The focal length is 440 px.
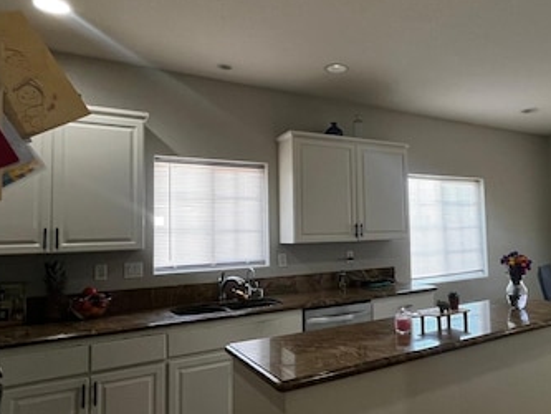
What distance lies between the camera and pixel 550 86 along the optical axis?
3532 millimetres

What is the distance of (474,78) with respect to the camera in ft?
11.3

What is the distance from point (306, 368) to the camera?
1.63 m

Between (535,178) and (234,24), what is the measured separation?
4497mm

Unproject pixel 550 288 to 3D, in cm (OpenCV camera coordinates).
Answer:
(281, 85, 405)

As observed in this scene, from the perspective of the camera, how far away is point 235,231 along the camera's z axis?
382cm

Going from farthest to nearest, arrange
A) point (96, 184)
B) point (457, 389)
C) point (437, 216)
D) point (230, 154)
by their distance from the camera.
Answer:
point (437, 216) → point (230, 154) → point (96, 184) → point (457, 389)

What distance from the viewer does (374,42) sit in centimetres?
287

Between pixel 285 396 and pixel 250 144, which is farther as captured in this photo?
pixel 250 144

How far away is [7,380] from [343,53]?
2.69m

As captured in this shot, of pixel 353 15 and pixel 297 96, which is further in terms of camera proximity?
pixel 297 96

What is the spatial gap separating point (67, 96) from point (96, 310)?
229 centimetres

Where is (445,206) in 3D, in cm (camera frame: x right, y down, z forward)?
(196, -1, 477)

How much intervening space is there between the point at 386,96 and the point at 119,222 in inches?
96.3

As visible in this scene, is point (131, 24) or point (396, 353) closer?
point (396, 353)

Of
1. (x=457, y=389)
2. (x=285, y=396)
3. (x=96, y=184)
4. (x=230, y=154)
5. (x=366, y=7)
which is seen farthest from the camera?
(x=230, y=154)

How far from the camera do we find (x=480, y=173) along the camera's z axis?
490cm

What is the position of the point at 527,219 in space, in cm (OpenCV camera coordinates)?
(324, 17, 514)

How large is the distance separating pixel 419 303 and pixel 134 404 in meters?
2.19

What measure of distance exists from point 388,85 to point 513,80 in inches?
42.7

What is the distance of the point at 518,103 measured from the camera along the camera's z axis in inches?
159

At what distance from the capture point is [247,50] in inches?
124

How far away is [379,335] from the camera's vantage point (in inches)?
80.2
